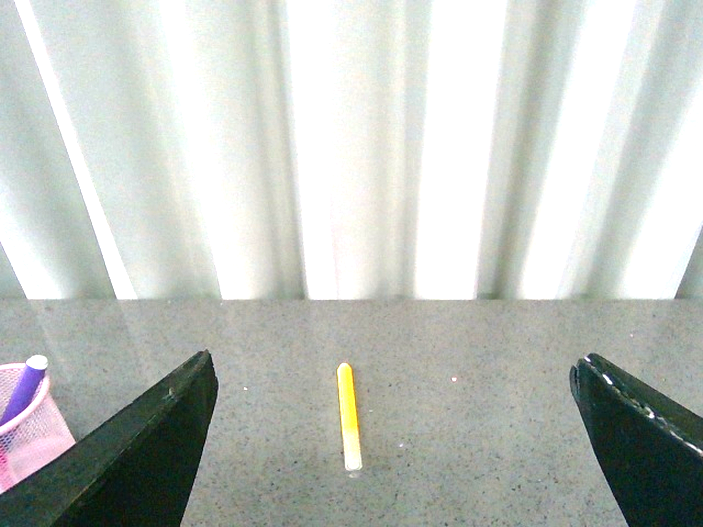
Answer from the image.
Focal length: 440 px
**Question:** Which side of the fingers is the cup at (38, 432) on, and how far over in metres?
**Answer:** To be in line with the cup at (38, 432), the fingertips should slide 0.270 m to the left.

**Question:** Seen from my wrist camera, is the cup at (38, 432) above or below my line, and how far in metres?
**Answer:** The end-effector-frame vertical offset from the gripper line to the cup at (38, 432) comes out to 0.229 m down.

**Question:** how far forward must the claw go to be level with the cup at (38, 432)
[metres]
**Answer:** Measured along the approach axis, the fingertips are short of the cup at (38, 432) by 0.168 m.

